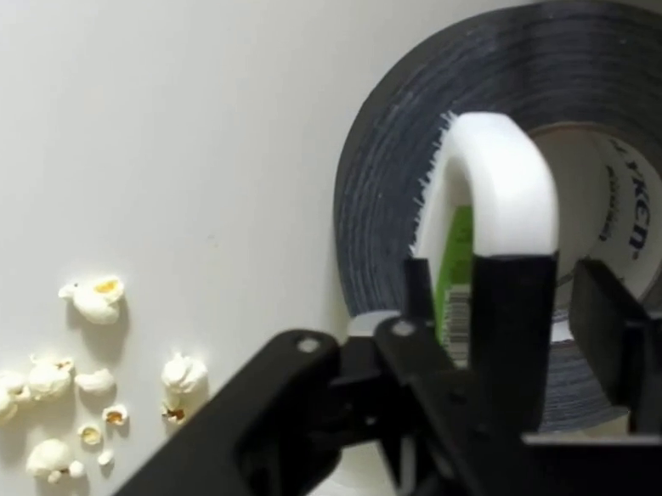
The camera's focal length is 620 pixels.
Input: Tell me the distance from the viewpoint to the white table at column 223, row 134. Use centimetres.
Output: 23.7 centimetres
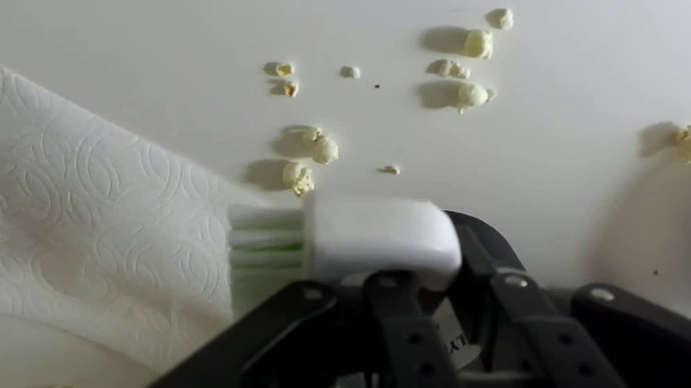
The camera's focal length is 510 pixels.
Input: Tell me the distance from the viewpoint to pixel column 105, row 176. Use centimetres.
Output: 30.7 centimetres
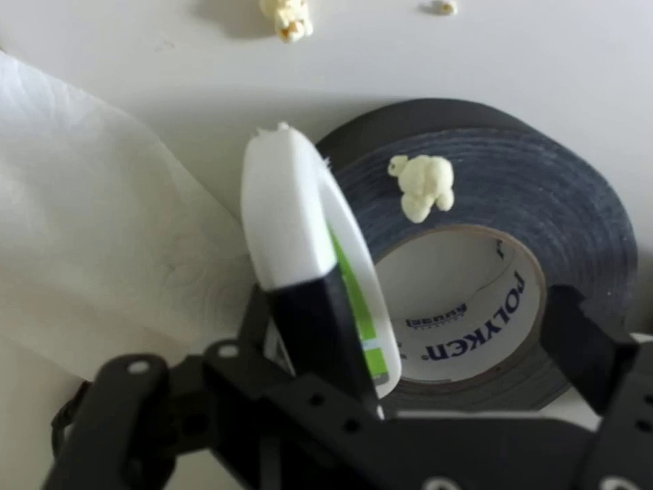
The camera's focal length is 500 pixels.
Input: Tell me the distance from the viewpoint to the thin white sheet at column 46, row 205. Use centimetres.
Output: 20.7 centimetres
